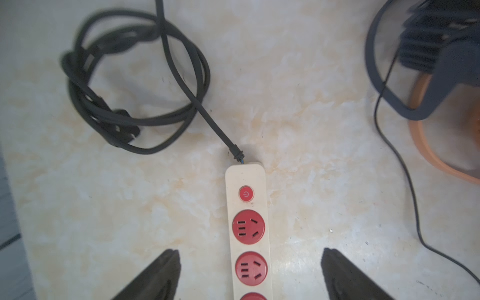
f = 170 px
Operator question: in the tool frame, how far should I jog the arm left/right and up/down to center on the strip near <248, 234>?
right 0.3 cm, down 6.6 cm
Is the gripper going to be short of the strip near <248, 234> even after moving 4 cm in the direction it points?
yep
